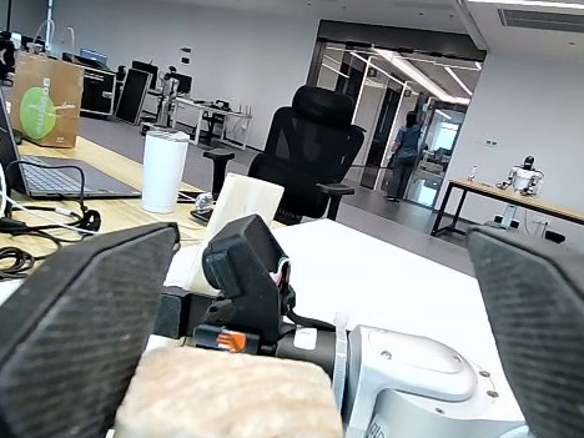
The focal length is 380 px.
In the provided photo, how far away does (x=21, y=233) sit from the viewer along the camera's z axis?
62.1 centimetres

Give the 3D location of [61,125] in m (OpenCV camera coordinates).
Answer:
(-0.715, -0.291, 1.258)

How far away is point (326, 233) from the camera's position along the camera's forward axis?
99.6 cm

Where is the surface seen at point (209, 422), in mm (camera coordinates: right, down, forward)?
(-17, 43, 80)

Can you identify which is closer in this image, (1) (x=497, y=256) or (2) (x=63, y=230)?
(1) (x=497, y=256)

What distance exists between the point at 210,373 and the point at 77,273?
0.043 m

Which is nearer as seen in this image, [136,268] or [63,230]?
[136,268]

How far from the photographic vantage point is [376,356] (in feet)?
0.569

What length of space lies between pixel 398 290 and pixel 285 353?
23.83 inches

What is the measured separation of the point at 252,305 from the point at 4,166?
2.513ft

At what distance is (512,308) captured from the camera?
0.069 m

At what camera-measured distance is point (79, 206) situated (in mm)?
793

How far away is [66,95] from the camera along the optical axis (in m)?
1.259

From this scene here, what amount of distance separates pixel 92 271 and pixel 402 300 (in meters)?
0.690

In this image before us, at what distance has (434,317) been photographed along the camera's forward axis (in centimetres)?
65.6

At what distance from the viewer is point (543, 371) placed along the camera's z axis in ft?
0.198

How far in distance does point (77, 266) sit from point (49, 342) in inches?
0.53

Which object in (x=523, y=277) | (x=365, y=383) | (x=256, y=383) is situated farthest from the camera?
(x=365, y=383)

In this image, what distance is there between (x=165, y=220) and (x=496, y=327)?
816 millimetres

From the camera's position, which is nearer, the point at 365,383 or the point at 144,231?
the point at 144,231

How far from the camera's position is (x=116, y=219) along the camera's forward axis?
30.37 inches

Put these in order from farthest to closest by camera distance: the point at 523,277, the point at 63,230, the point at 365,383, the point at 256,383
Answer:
the point at 63,230 > the point at 365,383 > the point at 256,383 > the point at 523,277

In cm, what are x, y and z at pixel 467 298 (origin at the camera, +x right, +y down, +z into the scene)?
(37.8, 17.2, 78.3)
